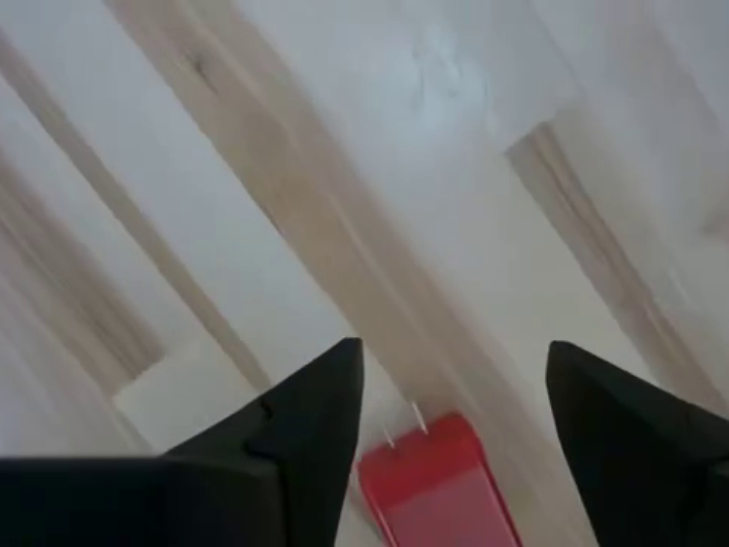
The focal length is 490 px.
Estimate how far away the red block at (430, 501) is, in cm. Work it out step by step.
True size ~ 4.1 cm
Endpoints: (378, 523), (491, 477)
Size in the image = sqrt((491 - 378)**2 + (523 - 477)**2) = 122 px
Distance from the camera = focal length * true size / size in the image = 490 * 4.1 / 122 = 16.5 cm
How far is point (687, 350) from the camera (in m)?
0.206
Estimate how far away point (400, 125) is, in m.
0.185
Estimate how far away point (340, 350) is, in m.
0.099
